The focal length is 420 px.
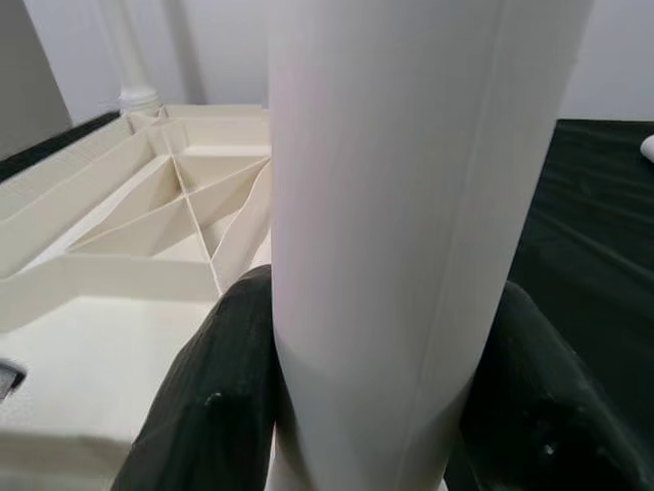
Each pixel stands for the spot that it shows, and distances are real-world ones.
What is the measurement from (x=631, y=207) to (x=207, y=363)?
0.404 m

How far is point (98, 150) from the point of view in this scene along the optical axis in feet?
1.490

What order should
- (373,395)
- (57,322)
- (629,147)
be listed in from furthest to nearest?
(629,147) → (57,322) → (373,395)

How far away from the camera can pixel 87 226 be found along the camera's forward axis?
33.1 centimetres

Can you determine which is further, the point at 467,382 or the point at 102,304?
the point at 102,304

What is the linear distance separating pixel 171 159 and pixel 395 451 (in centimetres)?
40.2

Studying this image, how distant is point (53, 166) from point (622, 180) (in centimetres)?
54.6

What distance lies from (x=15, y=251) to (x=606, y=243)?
43.6 cm

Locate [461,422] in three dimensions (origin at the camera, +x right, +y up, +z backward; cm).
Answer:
(2.3, -3.0, -6.9)

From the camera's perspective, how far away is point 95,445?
0.169m

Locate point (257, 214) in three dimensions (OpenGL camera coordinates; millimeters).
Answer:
(-56, 22, -343)

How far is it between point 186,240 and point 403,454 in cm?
28.0

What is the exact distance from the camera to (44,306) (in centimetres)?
24.8

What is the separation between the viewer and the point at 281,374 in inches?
2.57

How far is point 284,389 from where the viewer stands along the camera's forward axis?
0.066 meters

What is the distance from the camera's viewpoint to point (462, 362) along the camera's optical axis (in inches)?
2.36

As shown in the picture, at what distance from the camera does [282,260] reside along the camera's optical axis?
59 millimetres

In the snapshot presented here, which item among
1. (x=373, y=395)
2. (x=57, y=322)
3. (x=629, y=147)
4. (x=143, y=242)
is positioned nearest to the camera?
(x=373, y=395)

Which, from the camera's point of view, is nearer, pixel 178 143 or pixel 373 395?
pixel 373 395

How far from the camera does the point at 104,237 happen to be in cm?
29.2

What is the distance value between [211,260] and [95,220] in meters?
0.135

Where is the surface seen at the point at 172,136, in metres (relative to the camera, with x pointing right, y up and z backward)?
(-0.183, 0.125, -0.495)

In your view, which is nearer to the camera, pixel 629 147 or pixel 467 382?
pixel 467 382
